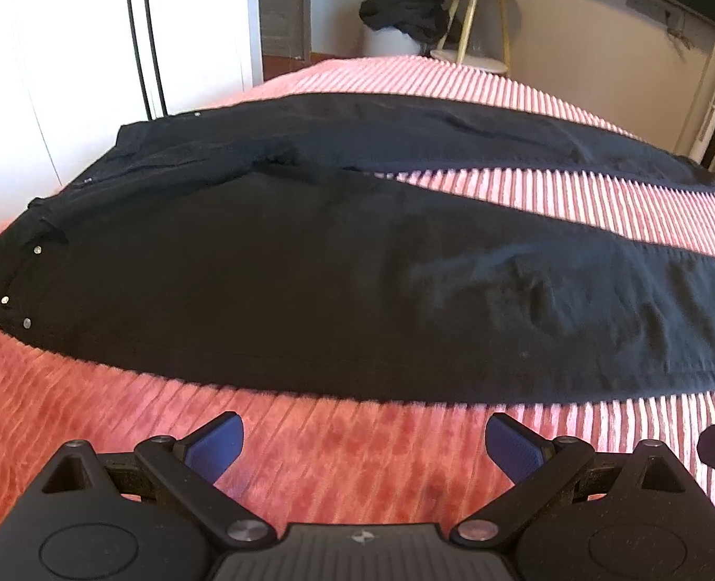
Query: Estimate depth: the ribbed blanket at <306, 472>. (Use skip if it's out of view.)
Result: approximately 19.2 cm
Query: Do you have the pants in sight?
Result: yes
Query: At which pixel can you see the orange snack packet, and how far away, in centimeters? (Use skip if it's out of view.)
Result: skip
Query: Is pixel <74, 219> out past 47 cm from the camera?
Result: no
